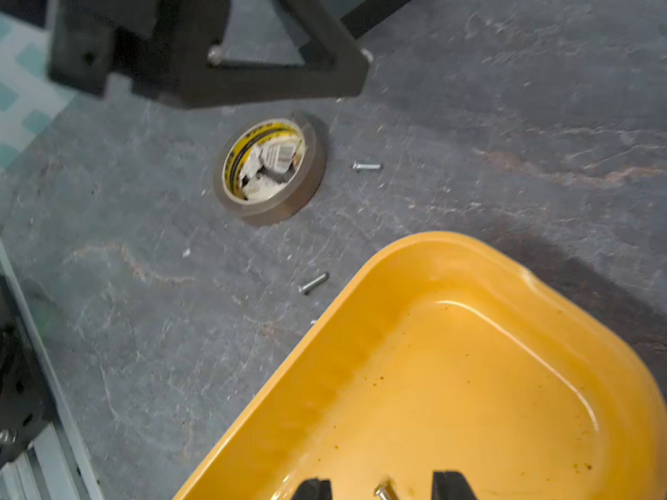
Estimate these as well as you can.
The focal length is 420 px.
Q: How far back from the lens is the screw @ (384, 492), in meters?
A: ~0.243m
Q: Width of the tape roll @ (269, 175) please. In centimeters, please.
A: ~10.2cm
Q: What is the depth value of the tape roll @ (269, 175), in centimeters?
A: ~37.2cm
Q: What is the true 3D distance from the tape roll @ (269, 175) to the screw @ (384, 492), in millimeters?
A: ~260mm
